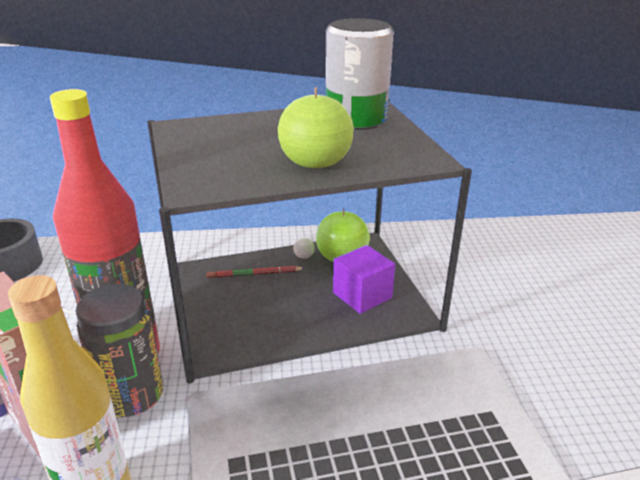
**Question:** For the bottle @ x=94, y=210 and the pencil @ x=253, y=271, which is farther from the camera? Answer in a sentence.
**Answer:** Out of the bottle @ x=94, y=210 and the pencil @ x=253, y=271, the one further from the camera is the pencil.

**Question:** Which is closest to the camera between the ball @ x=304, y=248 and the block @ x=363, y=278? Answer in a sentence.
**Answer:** Looking at the ball @ x=304, y=248 and the block @ x=363, y=278, the camera sits closer to the block.

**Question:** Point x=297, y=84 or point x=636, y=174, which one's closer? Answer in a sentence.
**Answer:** Of point x=636, y=174 and point x=297, y=84, the shallower in depth is point x=636, y=174.

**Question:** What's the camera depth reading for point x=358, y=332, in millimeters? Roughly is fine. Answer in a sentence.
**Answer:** The range from the camera to point x=358, y=332 is 700 millimeters.

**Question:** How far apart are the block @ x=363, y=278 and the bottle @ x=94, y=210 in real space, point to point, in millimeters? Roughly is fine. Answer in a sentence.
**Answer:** distance from the block @ x=363, y=278 to the bottle @ x=94, y=210 is roughly 310 millimeters

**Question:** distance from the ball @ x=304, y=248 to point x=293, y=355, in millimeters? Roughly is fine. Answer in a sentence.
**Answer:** In the real scene, the ball @ x=304, y=248 and point x=293, y=355 are separated by 186 millimeters, point to point.

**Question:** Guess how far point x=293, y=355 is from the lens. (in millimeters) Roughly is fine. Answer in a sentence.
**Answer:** The camera is separated from point x=293, y=355 by 668 millimeters.

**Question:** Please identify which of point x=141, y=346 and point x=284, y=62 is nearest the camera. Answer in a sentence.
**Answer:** Measured from the camera, the closer of point x=141, y=346 and point x=284, y=62 is point x=141, y=346.

